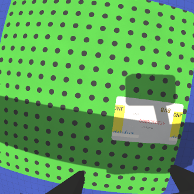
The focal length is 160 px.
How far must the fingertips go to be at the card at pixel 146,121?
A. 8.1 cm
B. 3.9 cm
A
